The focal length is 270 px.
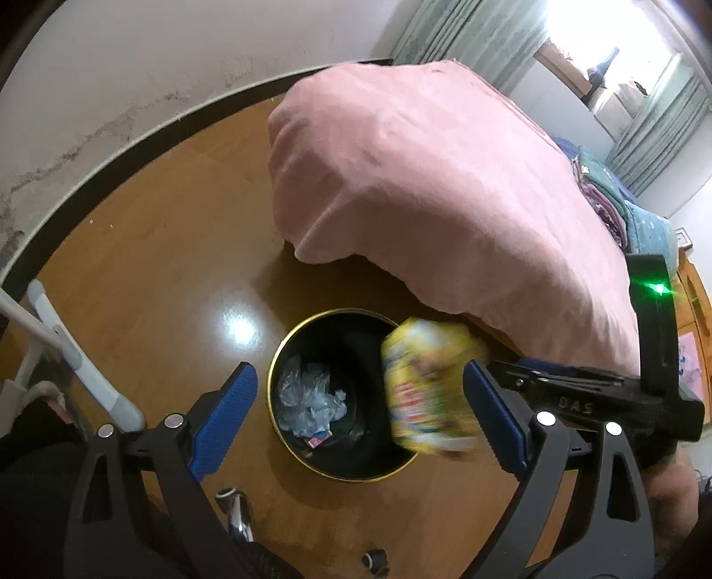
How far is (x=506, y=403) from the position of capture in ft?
0.26

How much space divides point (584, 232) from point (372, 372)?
0.79 meters

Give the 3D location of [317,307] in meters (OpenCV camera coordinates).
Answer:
(-0.090, 0.038, 0.604)

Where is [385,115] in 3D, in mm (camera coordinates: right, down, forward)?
(39, -245, 327)

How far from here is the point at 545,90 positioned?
1.50 metres

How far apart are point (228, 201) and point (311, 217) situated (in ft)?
1.28

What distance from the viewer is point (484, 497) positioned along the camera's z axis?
20.92 inches

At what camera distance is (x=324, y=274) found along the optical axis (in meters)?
0.65

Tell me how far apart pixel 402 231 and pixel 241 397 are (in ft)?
0.99

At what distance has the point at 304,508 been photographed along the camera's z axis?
398mm

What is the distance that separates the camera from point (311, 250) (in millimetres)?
411

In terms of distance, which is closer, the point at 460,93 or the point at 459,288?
the point at 459,288

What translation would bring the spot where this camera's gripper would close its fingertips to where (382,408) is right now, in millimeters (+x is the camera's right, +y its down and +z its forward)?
(43, 174, 324)

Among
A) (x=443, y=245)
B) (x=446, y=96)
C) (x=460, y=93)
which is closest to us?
(x=443, y=245)

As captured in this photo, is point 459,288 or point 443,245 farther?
point 459,288

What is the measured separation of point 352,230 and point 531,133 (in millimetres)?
1446

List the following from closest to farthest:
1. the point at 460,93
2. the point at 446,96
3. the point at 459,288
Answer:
1. the point at 459,288
2. the point at 446,96
3. the point at 460,93

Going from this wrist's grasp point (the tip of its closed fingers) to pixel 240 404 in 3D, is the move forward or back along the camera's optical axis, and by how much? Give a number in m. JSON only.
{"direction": "back", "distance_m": 0.036}

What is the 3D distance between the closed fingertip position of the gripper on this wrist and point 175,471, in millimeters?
96

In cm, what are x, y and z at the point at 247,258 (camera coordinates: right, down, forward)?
(-25.3, -7.3, 58.9)

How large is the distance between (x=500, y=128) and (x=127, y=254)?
3.719 ft

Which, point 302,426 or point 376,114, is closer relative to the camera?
point 376,114

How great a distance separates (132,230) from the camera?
48.9 centimetres

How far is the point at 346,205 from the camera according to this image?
33.3 centimetres

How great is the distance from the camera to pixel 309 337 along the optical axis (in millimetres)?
383

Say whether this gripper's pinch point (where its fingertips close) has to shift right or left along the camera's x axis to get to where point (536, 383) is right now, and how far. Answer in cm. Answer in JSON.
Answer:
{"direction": "right", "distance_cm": 9.9}

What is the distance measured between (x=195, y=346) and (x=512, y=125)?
136.6 cm
